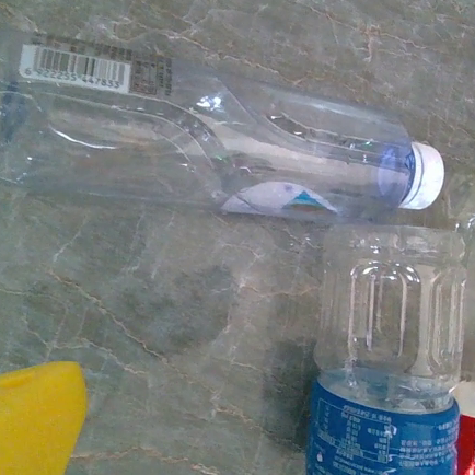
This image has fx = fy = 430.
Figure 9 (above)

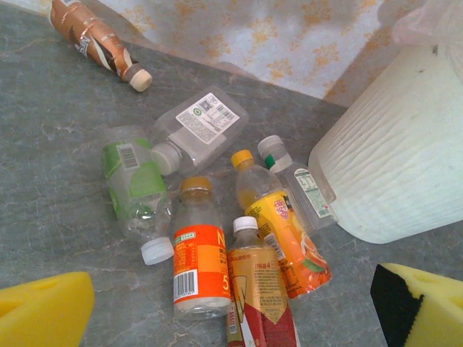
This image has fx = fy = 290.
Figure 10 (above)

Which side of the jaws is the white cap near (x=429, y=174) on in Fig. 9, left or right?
right
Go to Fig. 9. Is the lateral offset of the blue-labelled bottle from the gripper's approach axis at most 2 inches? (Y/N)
N
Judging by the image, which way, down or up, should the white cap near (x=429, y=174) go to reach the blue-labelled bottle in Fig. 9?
down
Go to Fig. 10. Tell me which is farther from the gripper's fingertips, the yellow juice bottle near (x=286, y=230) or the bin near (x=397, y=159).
the bin
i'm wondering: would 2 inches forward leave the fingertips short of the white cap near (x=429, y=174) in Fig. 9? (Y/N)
Y
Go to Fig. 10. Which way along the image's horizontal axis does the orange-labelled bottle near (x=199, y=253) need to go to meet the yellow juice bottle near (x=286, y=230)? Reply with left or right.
right
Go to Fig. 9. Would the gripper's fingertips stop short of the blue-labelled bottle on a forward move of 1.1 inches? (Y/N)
Y
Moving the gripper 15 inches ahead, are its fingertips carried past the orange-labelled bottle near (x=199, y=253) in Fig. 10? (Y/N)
Y
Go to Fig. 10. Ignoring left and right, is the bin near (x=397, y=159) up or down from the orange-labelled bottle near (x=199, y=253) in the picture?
up
